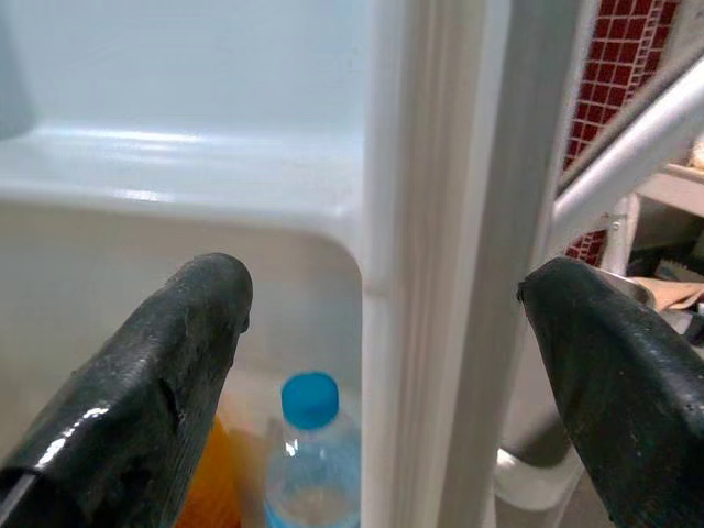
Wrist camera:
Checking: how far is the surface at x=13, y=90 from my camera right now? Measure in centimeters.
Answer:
I'd say 23.2 cm.
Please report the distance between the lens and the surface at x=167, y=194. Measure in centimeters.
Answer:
Approximately 17.2 cm.
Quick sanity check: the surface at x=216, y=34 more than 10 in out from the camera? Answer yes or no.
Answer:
No
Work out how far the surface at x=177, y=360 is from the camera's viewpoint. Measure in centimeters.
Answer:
Its depth is about 6.5 cm.
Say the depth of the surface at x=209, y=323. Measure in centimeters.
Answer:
Depth: 7.8 cm.
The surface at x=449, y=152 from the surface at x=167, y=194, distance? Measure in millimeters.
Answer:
110 mm
